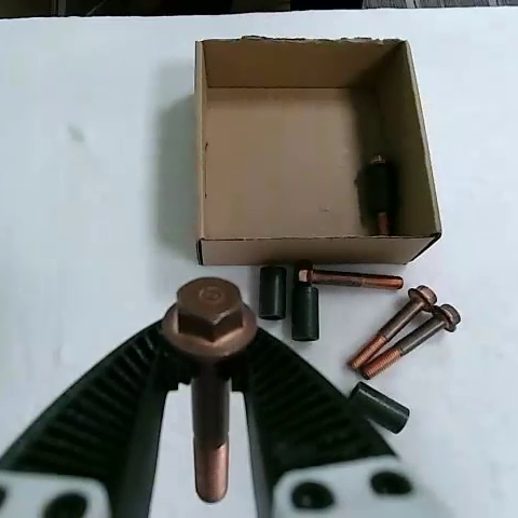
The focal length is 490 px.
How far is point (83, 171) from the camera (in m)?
0.377
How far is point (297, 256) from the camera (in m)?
0.338
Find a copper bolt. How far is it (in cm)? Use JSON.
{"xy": [210, 432], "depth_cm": 13.5}
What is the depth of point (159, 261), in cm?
35.0
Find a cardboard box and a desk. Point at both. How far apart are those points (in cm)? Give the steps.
Cardboard box: pixel (307, 250), depth ≈ 33.2 cm
Desk: pixel (14, 215), depth ≈ 36.2 cm
Gap in the image plane ≈ 21.4 cm
Depth gap = 36.2 - 33.2 = 3.0 cm
Distance = √(gap in the image plane² + depth gap²) = √(21.4² + 3.0²) = 21.6 cm
